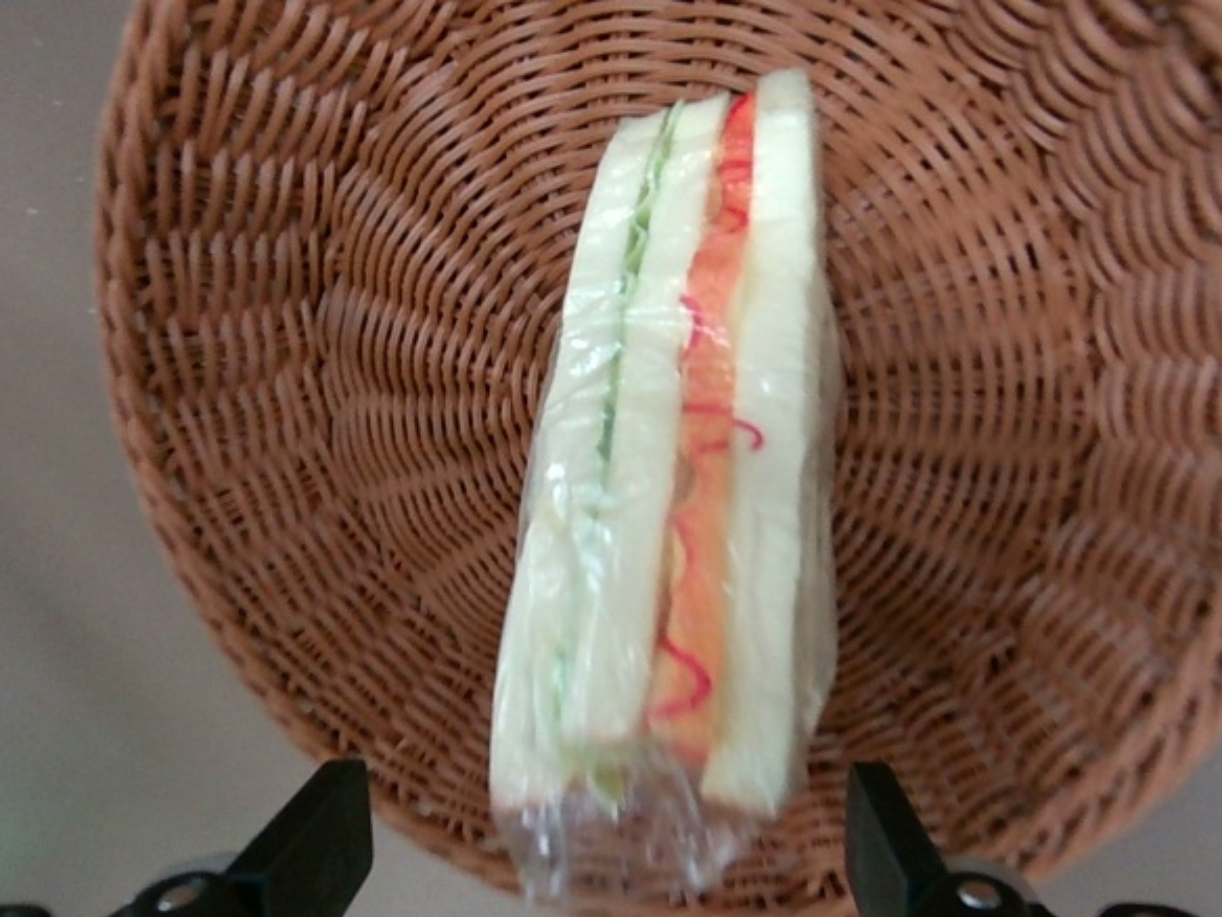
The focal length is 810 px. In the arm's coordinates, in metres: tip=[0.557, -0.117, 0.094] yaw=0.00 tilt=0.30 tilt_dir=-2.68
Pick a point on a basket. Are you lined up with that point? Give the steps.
Basket: at (1087, 526)
Going straight down, the gripper lands at: (615, 773)
Offset right in the picture ≈ 0.098 m
Offset up in the picture ≈ 0.035 m
Picture right, in the arm's axes = (cos(yaw), sin(yaw)) = (cos(0.00), sin(0.00)) = (1.000, 0.000)
Picture up, in the arm's axes = (-sin(yaw), cos(yaw)) = (0.000, 1.000)
Move = offset right * picture right + offset up * picture up = 0.098 * (1.000, 0.000) + 0.035 * (0.000, 1.000) = (0.098, 0.035) m
Target = tip + move = (0.557, -0.117) + (0.098, 0.035) = (0.655, -0.082) m
Length of the move = sqrt(0.098^2 + 0.035^2) = 0.104 m
Lined up (within 0.02 m)? 0.104 >= 0.02, so no
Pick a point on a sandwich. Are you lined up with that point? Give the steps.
Sandwich: at (670, 449)
Going straight down, the gripper lands at: (615, 773)
Offset right in the picture ≈ 0.013 m
Offset up in the picture ≈ 0.067 m
Picture right, in the arm's axes = (cos(yaw), sin(yaw)) = (cos(0.00), sin(0.00)) = (1.000, 0.000)
Picture up, in the arm's axes = (-sin(yaw), cos(yaw)) = (0.000, 1.000)
Move = offset right * picture right + offset up * picture up = 0.013 * (1.000, 0.000) + 0.067 * (0.000, 1.000) = (0.013, 0.067) m
Target = tip + move = (0.557, -0.117) + (0.013, 0.067) = (0.570, -0.050) m
Length of the move = sqrt(0.013^2 + 0.067^2) = 0.068 m
Lined up (within 0.02 m)? 0.068 >= 0.02, so no
